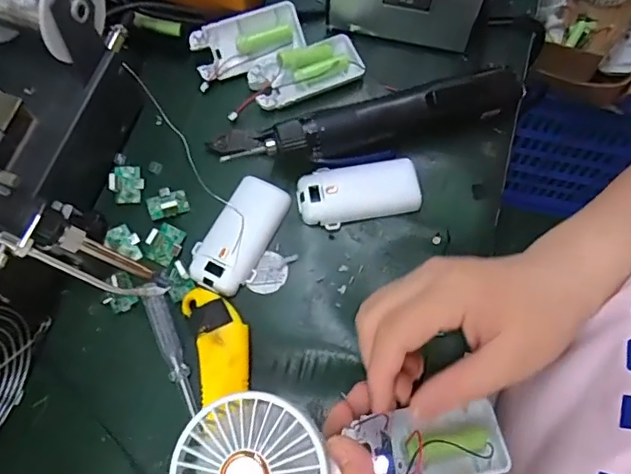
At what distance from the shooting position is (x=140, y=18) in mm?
456

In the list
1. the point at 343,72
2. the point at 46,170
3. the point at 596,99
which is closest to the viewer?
the point at 46,170

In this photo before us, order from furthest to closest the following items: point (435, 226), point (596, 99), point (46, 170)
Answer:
point (596, 99)
point (435, 226)
point (46, 170)

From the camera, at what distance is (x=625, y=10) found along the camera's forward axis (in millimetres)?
816

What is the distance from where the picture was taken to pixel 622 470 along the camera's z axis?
24.7 cm

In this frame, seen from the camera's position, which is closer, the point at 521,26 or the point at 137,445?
the point at 137,445

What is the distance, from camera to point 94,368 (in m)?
0.388

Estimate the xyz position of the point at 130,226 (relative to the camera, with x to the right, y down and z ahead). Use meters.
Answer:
(-0.145, -0.009, 0.412)

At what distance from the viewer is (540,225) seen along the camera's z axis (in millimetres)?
1151

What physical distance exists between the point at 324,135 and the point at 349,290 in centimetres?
11.8

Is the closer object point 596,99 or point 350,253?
point 350,253

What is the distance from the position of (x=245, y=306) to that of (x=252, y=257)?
0.038m

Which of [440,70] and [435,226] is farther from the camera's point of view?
[440,70]

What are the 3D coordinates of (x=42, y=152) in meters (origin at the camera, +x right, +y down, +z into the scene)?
(-0.189, -0.058, 0.364)

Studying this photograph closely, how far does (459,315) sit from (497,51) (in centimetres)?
30.2

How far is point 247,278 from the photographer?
1.300 feet

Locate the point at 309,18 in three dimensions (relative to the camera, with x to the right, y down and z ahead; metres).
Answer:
(-0.005, -0.194, 0.467)

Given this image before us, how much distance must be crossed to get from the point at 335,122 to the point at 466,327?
0.627ft

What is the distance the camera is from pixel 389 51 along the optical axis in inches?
18.47

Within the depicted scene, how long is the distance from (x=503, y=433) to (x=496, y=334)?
8.1cm

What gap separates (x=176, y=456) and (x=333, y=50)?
0.337m

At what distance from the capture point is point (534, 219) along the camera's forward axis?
1.146m

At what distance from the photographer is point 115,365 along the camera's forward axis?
1.277ft
